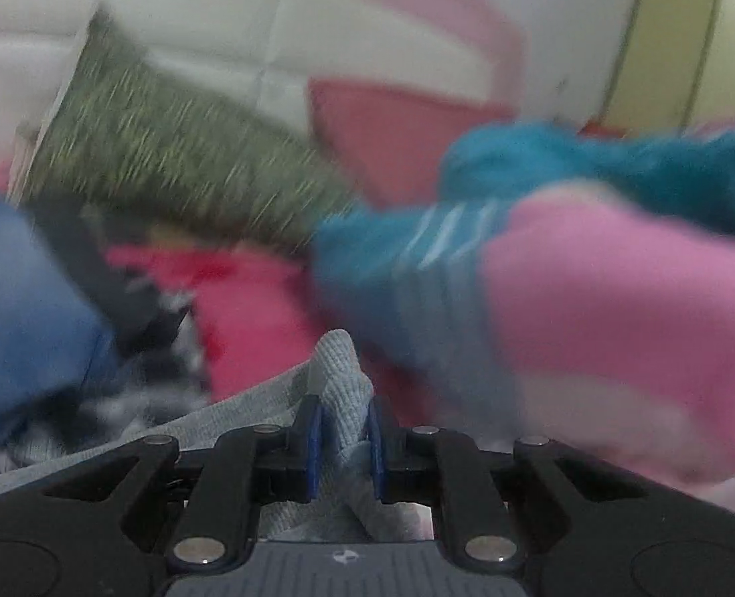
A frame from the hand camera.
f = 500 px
Can you tell me which is farther away, point (x=138, y=215) or point (x=636, y=100)? Reply in plain English.
=> Ranking point (x=138, y=215) and point (x=636, y=100) by depth, the farther comes out as point (x=636, y=100).
Where along the depth axis is point (x=146, y=127), counting from the camera? Reply in plain English.
=> From the viewpoint of this photo, point (x=146, y=127) is 472 mm away.
From this vantage point, how far off is point (x=44, y=286)? Reply in plain English.
=> Seen from the camera, point (x=44, y=286) lies at a depth of 262 mm.
Compared with point (x=520, y=409), is point (x=448, y=128) farther from the camera? Return a boolean.
=> True
Point (x=448, y=128) from point (x=44, y=286), distance? Reply in plain English.
=> Point (x=448, y=128) and point (x=44, y=286) are 817 mm apart.
What's the straight distance from point (x=138, y=215) over to point (x=520, y=409)? Reply in plain English.
=> distance from point (x=138, y=215) to point (x=520, y=409) is roughly 412 mm
how far away is point (x=233, y=334) from the camera in this shot
Reply in plain English.
=> The distance between the lens and point (x=233, y=334) is 446 mm.
Could you work out the distance between point (x=636, y=100) and point (x=233, y=334)? Reply in plain English.
=> The estimated distance from point (x=233, y=334) to point (x=636, y=100) is 1676 mm.
